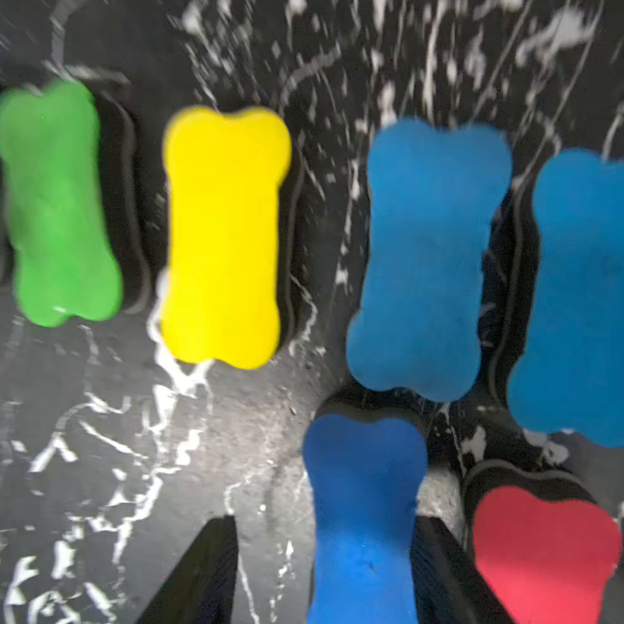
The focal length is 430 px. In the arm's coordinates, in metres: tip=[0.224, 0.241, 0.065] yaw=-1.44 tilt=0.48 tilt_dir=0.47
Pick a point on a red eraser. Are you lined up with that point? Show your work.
Red eraser: at (541, 568)
Going straight down, the gripper lands at: (341, 496)
Offset right in the picture ≈ 0.055 m
Offset up in the picture ≈ -0.019 m
Picture right, in the arm's axes = (cos(yaw), sin(yaw)) = (cos(-1.44), sin(-1.44)) = (0.130, -0.991)
Picture up, in the arm's axes = (-sin(yaw), cos(yaw)) = (0.991, 0.130)
Move = offset right · picture right + offset up · picture up = 0.055 · (0.130, -0.991) + (-0.019) · (0.991, 0.130) = (-0.012, -0.057) m
New position = tip + move = (0.224, 0.241) + (-0.012, -0.057) = (0.212, 0.184) m
Distance to move = √((-0.012)² + (-0.057)²) = 0.058 m
Lined up (within 0.02 m)? 0.058 ≥ 0.02, so no
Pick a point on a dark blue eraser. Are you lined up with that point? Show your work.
Dark blue eraser: at (364, 542)
Going straight down, the gripper lands at: (341, 496)
Offset right in the picture ≈ 0.006 m
Offset up in the picture ≈ -0.013 m
Picture right, in the arm's axes = (cos(yaw), sin(yaw)) = (cos(-1.44), sin(-1.44)) = (0.130, -0.991)
Picture up, in the arm's axes = (-sin(yaw), cos(yaw)) = (0.991, 0.130)
Move = offset right · picture right + offset up · picture up = 0.006 · (0.130, -0.991) + (-0.013) · (0.991, 0.130) = (-0.012, -0.008) m
New position = tip + move = (0.224, 0.241) + (-0.012, -0.008) = (0.212, 0.233) m
Distance to move = √((-0.012)² + (-0.008)²) = 0.014 m
Lined up (within 0.02 m)? 0.014 < 0.02, so yes
